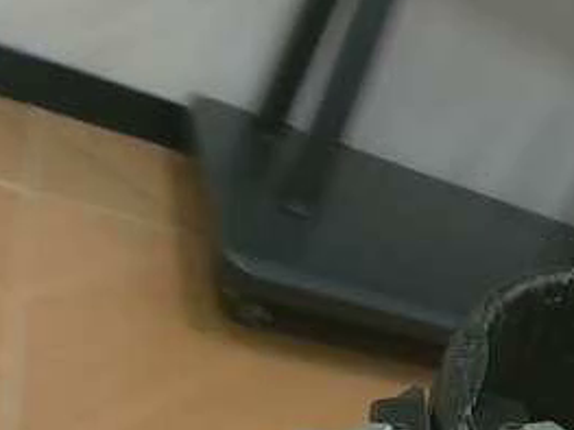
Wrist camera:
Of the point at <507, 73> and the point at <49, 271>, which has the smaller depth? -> point at <49, 271>
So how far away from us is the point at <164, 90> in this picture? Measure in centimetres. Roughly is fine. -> 110
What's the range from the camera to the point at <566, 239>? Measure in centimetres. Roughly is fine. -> 117
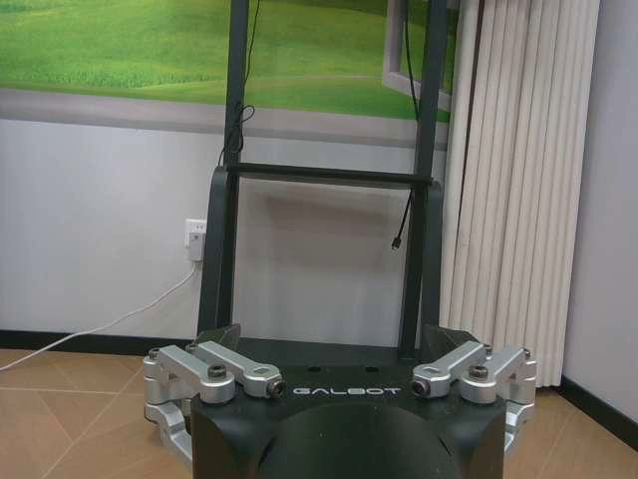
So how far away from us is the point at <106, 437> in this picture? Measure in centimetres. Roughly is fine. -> 81
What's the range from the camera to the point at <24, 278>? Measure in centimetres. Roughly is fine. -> 118
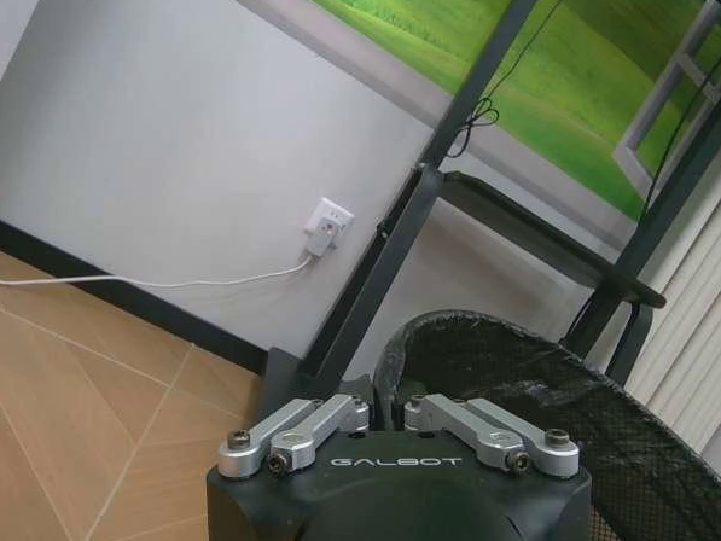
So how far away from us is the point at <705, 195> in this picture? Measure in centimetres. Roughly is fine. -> 109
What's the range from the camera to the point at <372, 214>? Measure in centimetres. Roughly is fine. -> 110
